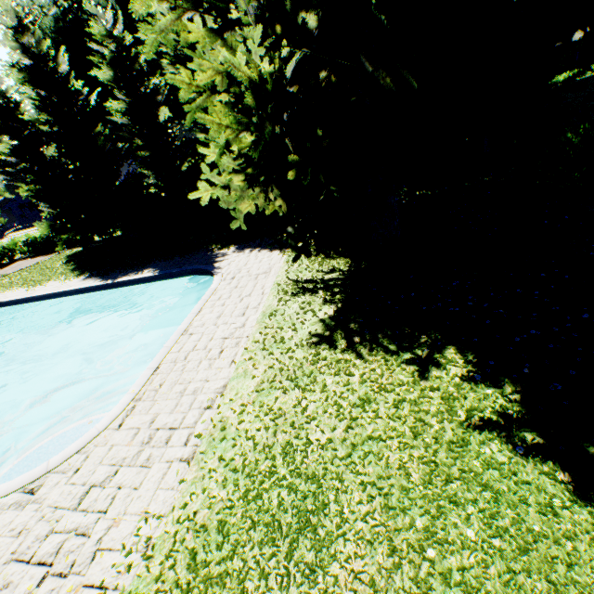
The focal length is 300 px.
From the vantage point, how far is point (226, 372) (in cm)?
698

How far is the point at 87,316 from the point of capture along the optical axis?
16766 mm

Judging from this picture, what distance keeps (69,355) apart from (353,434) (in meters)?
15.8

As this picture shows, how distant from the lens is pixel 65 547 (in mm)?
4492

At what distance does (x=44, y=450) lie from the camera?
6438 mm

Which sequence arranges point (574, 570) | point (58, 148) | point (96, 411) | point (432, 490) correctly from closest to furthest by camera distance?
point (574, 570), point (432, 490), point (96, 411), point (58, 148)

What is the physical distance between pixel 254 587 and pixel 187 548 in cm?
113

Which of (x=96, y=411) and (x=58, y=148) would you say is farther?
(x=58, y=148)

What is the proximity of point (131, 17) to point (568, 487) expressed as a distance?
47.4m

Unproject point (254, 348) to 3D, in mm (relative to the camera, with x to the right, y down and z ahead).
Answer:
(-1069, 1304, 7520)

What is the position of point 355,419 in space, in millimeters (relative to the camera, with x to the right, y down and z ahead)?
(986, 2090, 5047)

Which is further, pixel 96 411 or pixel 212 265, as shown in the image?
pixel 212 265

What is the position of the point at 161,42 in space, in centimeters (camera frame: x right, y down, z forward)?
(-713, -1336, 1557)

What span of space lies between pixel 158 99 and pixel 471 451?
23.3m

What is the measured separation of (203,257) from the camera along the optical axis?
48.9ft

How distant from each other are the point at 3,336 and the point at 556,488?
87.8 ft

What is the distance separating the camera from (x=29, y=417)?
36.8 feet

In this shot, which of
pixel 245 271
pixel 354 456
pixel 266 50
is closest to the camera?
pixel 354 456

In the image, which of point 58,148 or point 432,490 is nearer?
point 432,490

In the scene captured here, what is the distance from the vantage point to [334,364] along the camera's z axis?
6.25 meters

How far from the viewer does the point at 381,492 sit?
3980 millimetres

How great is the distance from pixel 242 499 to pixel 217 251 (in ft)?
41.1

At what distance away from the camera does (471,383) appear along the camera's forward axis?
16.6 feet
